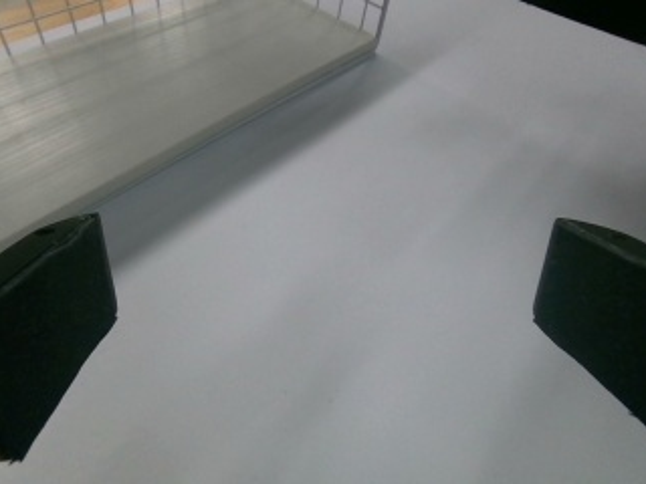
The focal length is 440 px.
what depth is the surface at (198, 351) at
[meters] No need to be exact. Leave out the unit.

0.20

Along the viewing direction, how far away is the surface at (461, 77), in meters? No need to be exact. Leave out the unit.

0.38

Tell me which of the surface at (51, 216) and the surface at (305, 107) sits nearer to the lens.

surface at (51, 216)

